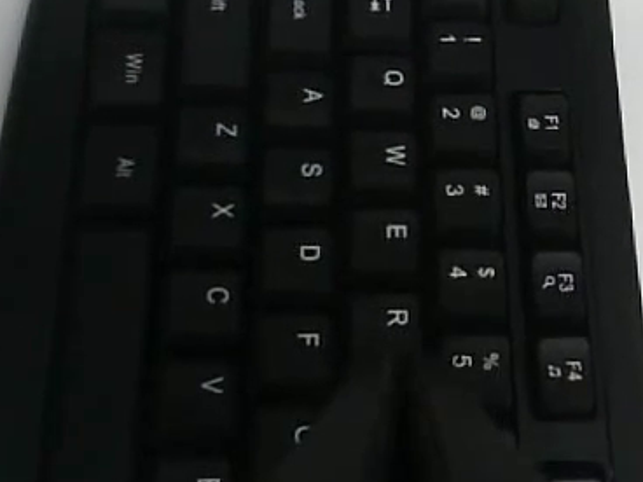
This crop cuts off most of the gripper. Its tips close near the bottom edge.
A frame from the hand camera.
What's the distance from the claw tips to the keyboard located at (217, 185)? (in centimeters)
I'd put it at 8.7 centimetres.
